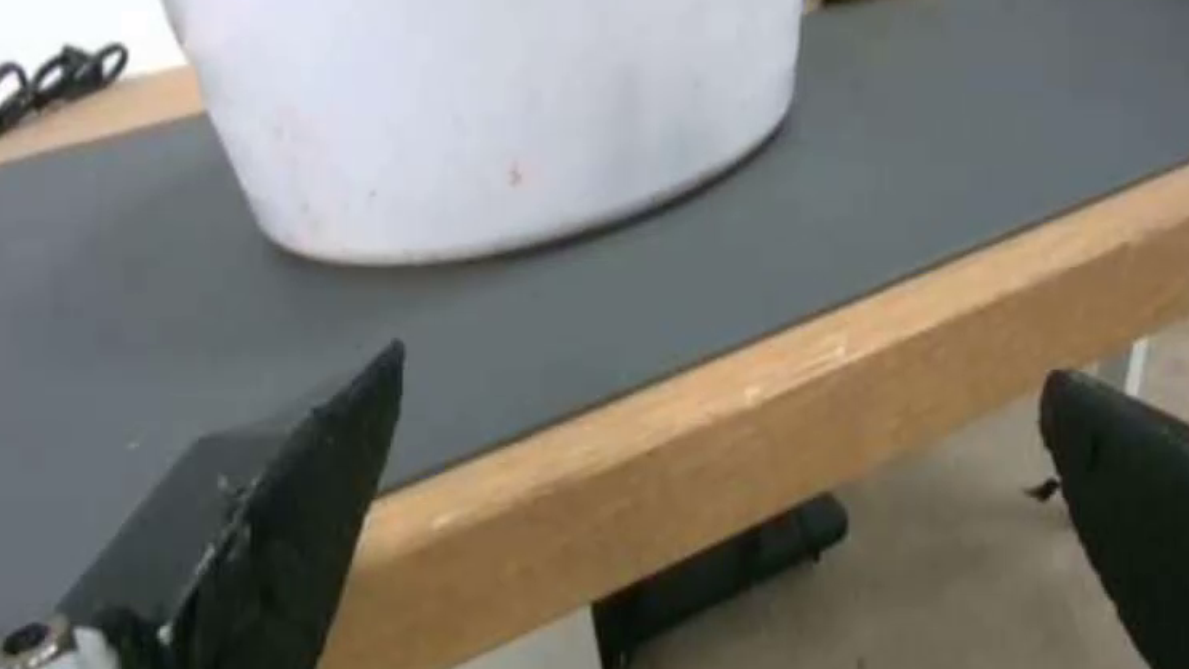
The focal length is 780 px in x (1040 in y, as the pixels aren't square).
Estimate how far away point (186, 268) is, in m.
0.243
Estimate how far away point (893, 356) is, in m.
0.161
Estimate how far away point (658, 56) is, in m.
0.194
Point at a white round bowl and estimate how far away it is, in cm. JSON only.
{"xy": [469, 13], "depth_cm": 17.6}
